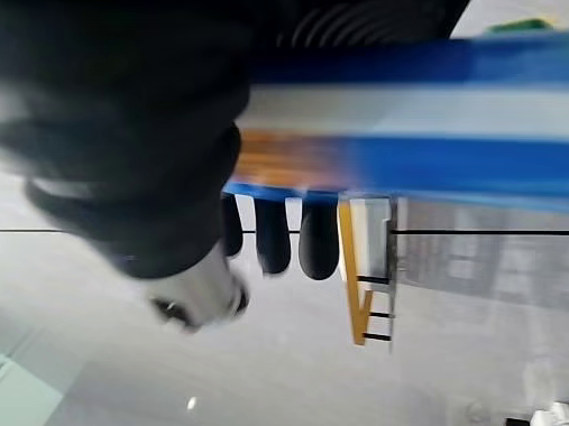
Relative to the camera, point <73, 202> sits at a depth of 7.2 cm.
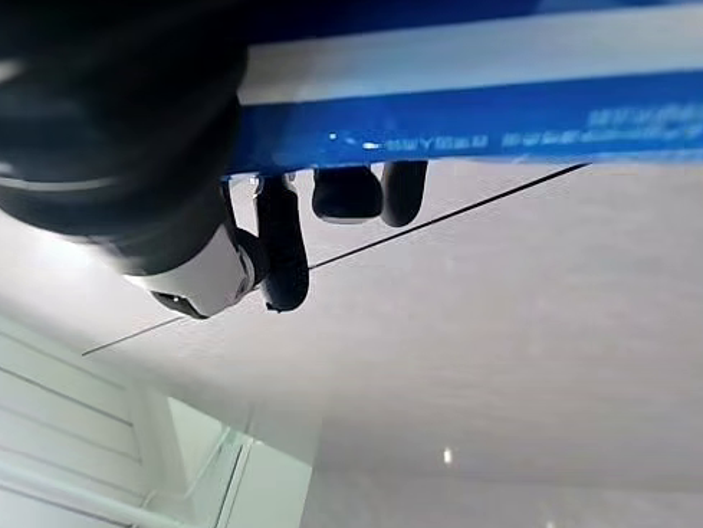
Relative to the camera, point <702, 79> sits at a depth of 7.2 cm.
